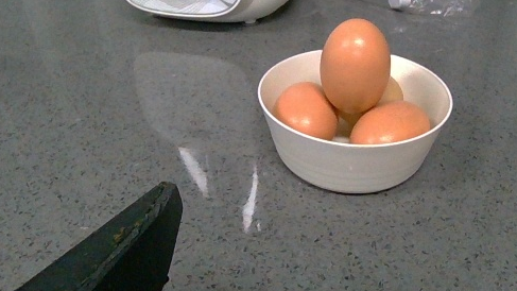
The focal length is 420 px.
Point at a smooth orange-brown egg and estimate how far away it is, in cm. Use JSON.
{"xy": [396, 121], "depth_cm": 24.3}
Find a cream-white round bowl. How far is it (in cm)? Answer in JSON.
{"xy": [339, 167], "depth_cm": 23.3}
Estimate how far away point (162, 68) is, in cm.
39.1
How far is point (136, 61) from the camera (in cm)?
40.3
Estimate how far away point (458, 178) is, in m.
0.27
